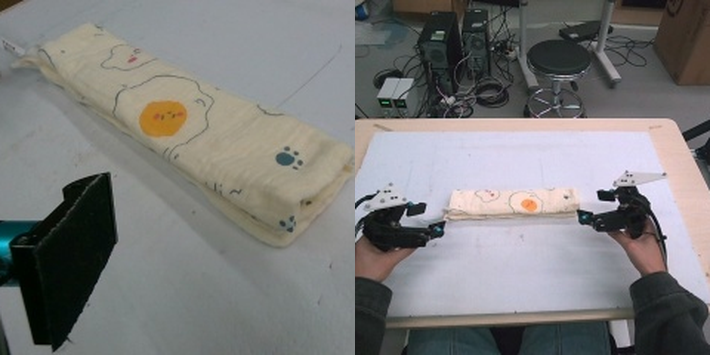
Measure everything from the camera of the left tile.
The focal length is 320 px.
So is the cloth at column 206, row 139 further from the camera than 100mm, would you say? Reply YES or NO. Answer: YES.
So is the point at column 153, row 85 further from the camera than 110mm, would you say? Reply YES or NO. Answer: YES.
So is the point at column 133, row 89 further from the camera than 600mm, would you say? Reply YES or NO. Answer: NO.
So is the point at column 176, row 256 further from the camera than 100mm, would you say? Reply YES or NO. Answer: YES.
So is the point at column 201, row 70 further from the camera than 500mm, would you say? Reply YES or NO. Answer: NO.
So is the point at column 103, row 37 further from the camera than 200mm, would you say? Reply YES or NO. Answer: YES.
